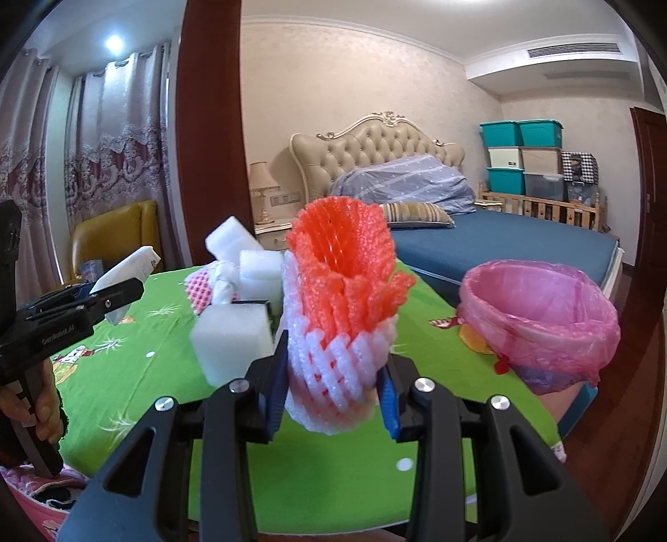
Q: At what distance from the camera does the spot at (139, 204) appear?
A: 142.9 cm
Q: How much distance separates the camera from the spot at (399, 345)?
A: 24.9 cm
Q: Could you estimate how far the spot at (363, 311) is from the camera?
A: 8.3 cm
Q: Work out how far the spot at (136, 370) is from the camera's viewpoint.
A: 22.7 cm
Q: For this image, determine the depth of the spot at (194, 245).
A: 87.2 cm
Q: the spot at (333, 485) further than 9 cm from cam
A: yes
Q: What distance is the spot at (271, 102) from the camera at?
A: 183.0 cm
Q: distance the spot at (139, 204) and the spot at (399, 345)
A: 197.1 cm
